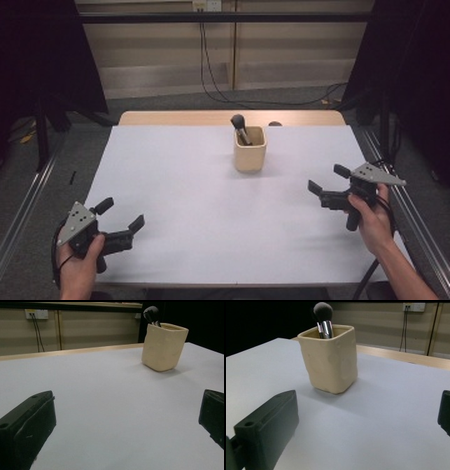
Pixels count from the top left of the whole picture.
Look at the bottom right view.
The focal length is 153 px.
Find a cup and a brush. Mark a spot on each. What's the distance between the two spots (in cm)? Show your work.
Cup: pixel (329, 357), depth: about 24.0 cm
Brush: pixel (323, 318), depth: about 28.2 cm
Difference across the image: about 8.3 cm
Depth difference = 28.2 - 24.0 = 4.2 cm
Distance = sqrt(difference across the image^2 + depth difference^2) = sqrt(8.3^2 + 4.2^2) = 9.3 cm
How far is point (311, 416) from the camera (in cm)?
25.1
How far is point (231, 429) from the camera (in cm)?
24.2
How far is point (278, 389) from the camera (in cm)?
32.4
